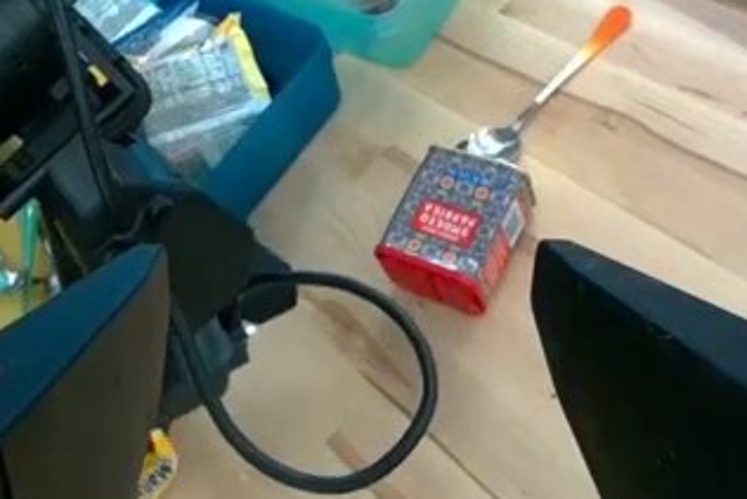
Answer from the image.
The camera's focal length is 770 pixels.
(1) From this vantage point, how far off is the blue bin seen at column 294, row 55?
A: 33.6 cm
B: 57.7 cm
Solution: B
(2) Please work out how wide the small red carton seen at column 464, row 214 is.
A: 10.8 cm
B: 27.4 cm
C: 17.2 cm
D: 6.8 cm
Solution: D
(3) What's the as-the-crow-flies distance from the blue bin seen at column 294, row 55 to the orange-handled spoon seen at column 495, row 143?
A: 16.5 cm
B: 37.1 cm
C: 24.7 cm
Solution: A
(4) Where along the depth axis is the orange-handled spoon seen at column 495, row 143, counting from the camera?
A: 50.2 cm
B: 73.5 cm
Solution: A
